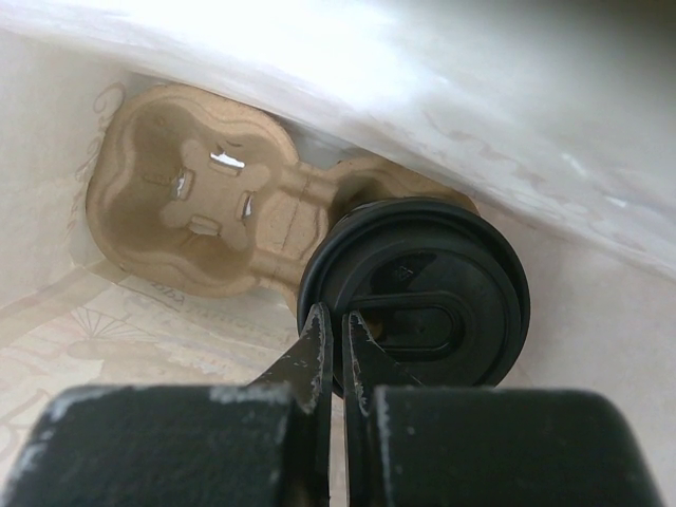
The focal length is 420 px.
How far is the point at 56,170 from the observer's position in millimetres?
189

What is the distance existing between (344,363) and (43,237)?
18.1cm

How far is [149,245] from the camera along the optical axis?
25.7cm

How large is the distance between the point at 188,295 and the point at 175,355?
0.056 meters

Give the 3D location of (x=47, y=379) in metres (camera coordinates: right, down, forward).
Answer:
(-0.116, 0.048, 0.161)

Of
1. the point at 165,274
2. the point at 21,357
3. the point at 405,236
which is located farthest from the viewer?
the point at 165,274

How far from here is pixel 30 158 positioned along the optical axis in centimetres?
17.1

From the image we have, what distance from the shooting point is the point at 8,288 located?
0.610ft

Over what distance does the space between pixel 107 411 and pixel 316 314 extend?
0.097 meters

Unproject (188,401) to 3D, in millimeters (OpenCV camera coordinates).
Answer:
(-12, 12, 33)

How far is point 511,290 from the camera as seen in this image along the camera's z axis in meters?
0.144

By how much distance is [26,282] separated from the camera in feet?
0.639

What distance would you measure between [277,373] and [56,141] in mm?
169

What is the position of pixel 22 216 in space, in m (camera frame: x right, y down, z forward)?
(-0.140, -0.018, 0.179)

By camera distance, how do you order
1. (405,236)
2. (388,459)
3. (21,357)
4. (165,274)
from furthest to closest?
1. (165,274)
2. (21,357)
3. (405,236)
4. (388,459)

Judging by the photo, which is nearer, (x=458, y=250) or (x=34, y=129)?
(x=458, y=250)

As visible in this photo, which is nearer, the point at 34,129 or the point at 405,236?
the point at 405,236

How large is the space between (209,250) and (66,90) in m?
0.116

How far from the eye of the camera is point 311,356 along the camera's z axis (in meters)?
0.094

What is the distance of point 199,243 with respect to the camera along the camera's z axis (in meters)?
0.266

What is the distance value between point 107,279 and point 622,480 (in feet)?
0.849

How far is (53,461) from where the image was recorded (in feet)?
0.099

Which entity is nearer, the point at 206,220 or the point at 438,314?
the point at 438,314
